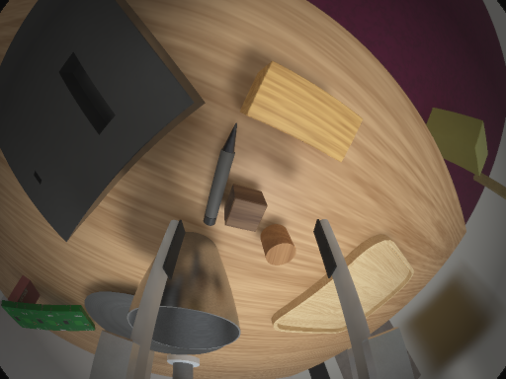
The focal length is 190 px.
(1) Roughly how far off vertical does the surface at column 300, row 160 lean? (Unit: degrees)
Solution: 90
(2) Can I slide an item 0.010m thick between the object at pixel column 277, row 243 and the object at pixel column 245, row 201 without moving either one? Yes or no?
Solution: yes
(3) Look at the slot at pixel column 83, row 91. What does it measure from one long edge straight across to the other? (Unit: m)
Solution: 0.015
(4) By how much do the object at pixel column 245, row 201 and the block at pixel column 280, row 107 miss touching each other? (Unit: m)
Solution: 0.054
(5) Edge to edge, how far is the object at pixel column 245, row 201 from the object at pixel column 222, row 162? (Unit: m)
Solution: 0.005
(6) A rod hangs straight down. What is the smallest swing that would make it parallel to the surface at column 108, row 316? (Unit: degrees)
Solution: 75
